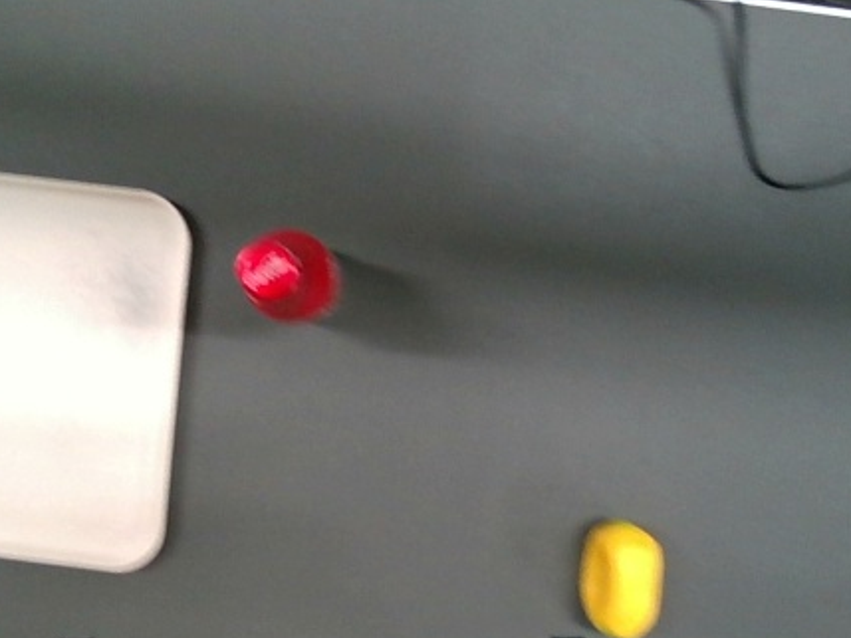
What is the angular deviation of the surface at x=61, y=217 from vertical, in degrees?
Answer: Approximately 89 degrees.
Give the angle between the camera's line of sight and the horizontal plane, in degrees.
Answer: Approximately 85 degrees.
